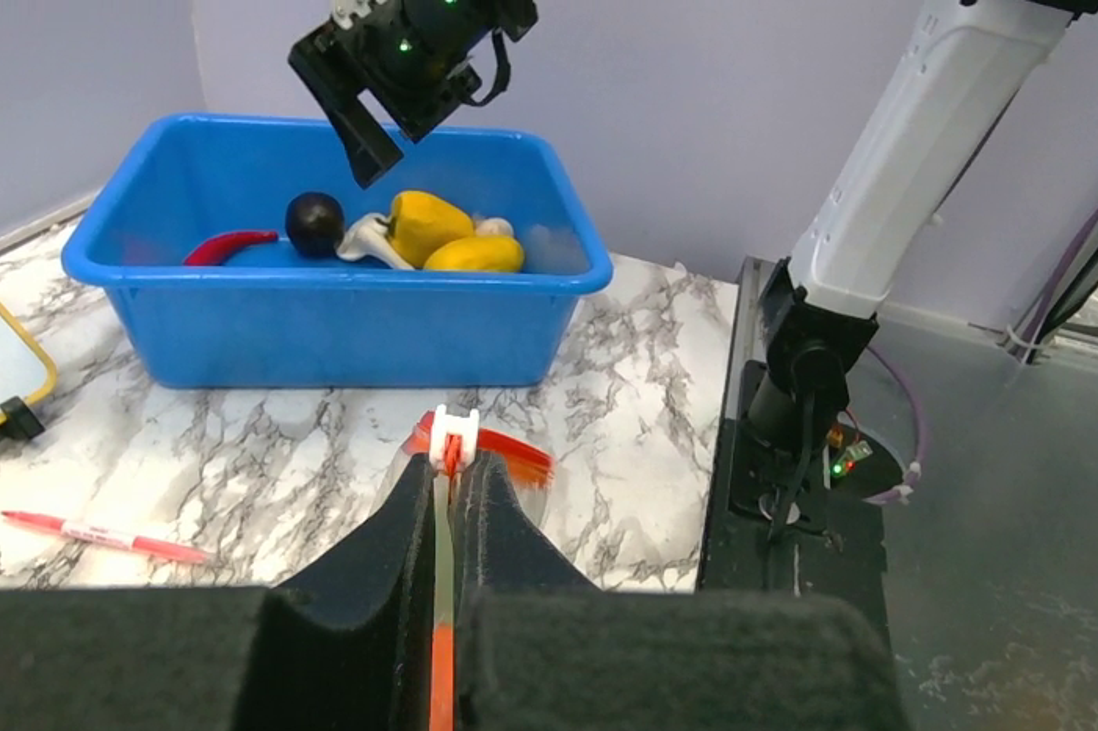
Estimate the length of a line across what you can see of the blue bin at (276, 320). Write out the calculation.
Physical span ≈ 38.8 cm
Opposite edges: (63, 251), (605, 251)
Span in pixels = 605 - 63 = 542 px
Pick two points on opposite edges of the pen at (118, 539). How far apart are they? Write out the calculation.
Physical span ≈ 13.8 cm
Opposite edges: (2, 513), (206, 559)
Span in pixels = √((206 - 2)² + (559 - 513)²) = 209 px
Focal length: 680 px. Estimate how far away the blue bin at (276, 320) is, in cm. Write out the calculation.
Depth = focal length × physical span / span in pixels = 680 × 38.8 / 542 = 48.7 cm
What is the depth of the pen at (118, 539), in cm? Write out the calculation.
Depth = focal length × physical span / span in pixels = 680 × 13.8 / 209 = 44.9 cm
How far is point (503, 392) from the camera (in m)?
0.584
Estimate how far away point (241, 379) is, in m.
0.541
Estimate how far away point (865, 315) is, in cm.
45.1
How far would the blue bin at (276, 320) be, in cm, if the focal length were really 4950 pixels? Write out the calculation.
Depth = focal length × physical span / span in pixels = 4950 × 38.8 / 542 = 354.4 cm
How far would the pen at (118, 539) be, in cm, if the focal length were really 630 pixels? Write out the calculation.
Depth = focal length × physical span / span in pixels = 630 × 13.8 / 209 = 41.6 cm
